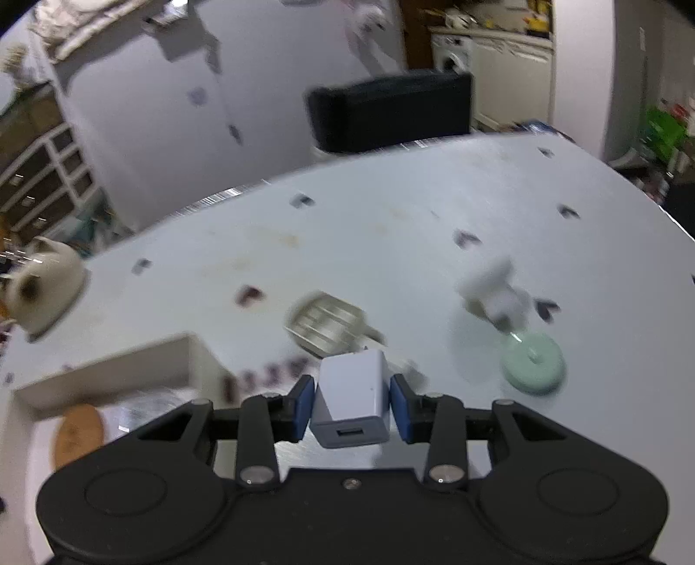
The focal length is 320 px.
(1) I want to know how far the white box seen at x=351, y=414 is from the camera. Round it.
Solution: ~0.12 m
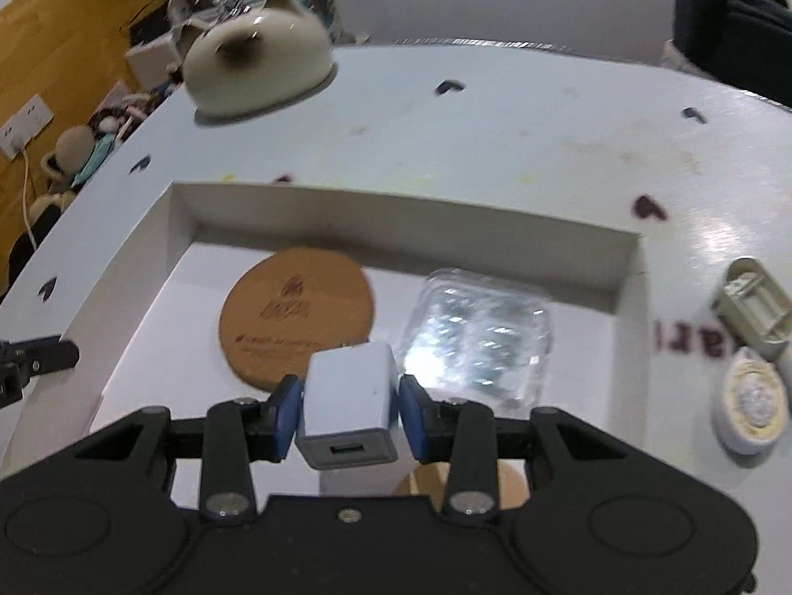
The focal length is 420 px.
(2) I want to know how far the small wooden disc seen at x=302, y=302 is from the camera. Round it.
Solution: ~0.25 m
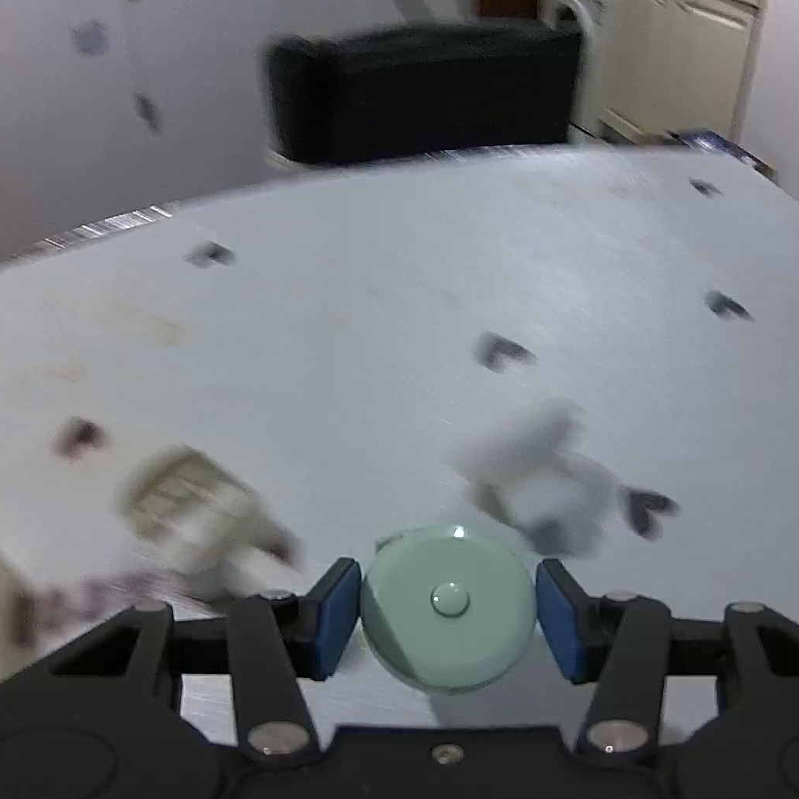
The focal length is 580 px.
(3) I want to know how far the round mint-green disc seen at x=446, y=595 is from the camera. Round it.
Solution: ~0.12 m
